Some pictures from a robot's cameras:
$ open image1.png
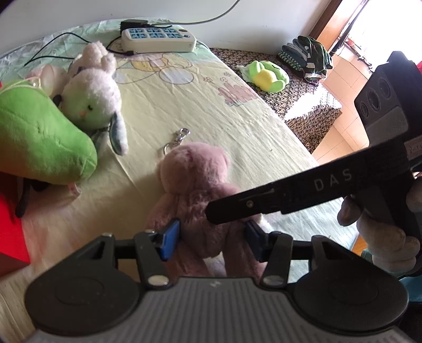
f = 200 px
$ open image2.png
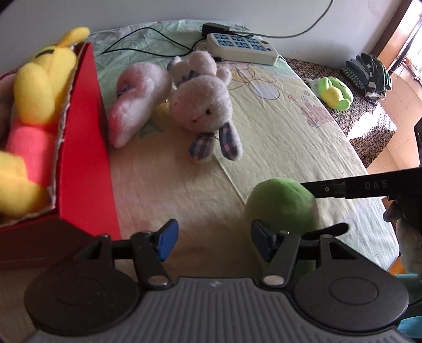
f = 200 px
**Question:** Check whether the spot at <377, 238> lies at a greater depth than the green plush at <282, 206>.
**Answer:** yes

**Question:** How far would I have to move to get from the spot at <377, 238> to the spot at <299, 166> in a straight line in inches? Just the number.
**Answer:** 8.0

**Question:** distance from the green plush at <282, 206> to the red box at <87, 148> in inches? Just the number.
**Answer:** 6.6

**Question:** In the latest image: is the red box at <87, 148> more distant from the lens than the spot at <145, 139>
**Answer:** no

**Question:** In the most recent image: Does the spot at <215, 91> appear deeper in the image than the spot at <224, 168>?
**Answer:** no

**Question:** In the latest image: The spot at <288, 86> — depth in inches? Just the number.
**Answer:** 15.3

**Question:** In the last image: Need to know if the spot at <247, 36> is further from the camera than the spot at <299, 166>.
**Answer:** yes

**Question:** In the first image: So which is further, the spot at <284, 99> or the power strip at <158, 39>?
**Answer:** spot at <284, 99>

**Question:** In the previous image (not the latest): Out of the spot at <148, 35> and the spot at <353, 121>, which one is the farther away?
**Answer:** spot at <353, 121>

